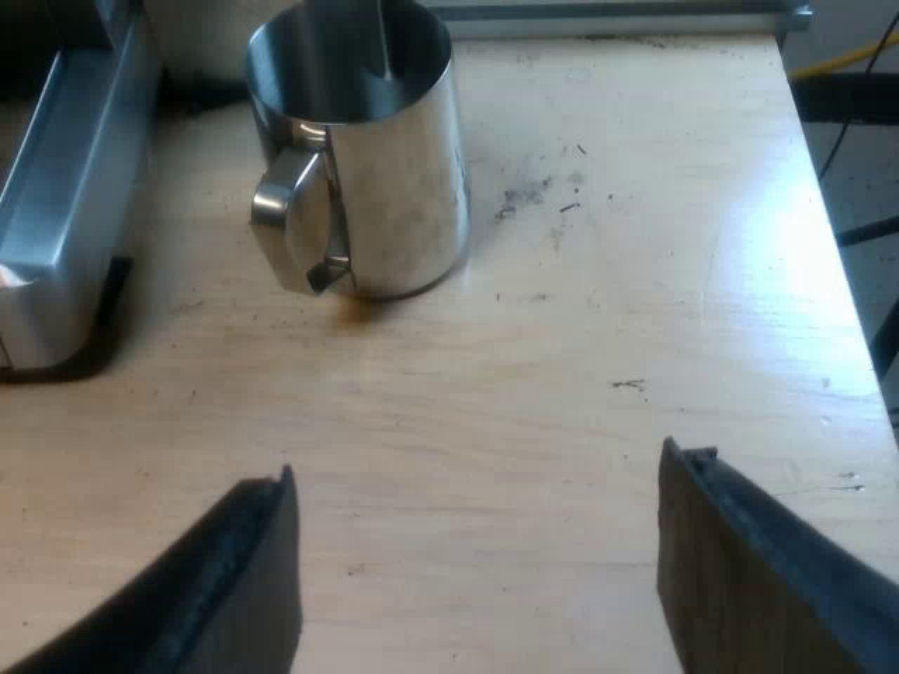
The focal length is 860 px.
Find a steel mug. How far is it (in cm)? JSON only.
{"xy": [360, 202], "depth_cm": 30.6}
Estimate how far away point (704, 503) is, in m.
0.103
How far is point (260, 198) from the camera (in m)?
0.274
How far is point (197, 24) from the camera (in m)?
0.392
